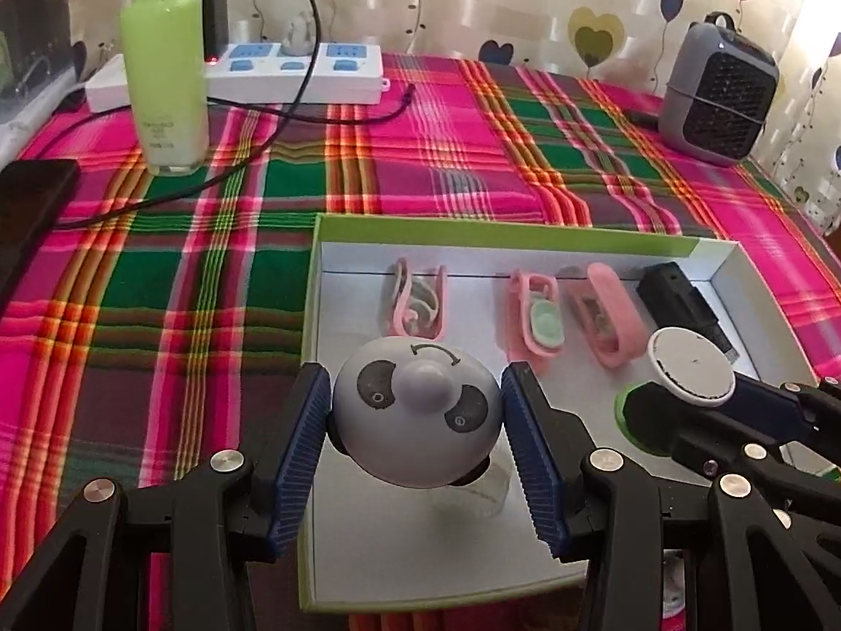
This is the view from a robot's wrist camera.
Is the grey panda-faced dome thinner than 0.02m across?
no
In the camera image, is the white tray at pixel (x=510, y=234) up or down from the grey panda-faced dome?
up
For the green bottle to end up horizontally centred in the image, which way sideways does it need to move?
right
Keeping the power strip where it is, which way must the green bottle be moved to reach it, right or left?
right
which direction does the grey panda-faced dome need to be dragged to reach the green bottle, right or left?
left
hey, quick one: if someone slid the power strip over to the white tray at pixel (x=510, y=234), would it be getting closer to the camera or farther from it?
closer
